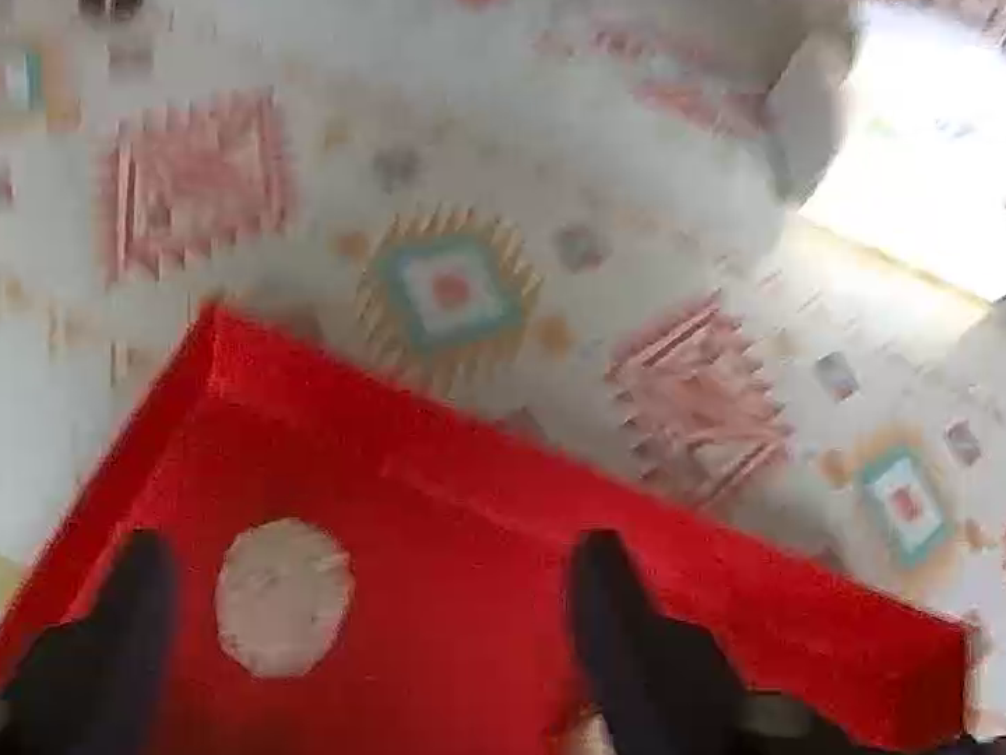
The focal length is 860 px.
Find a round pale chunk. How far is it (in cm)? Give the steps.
Pixel: (284, 593)
Endpoints: (216, 577), (344, 620)
Span in the image = √((344 - 216)² + (620 - 577)²) = 135 px
Real span ≈ 2.7 cm
Distance from the camera = focal length · real span / span in the image = 860 · 2.7 / 135 = 17.2 cm
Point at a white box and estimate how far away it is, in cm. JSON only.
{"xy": [925, 144], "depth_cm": 31.2}
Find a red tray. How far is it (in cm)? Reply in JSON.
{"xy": [727, 568], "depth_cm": 20.4}
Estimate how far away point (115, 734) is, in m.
0.08
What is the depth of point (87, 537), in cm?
17.6
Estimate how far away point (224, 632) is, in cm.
16.7
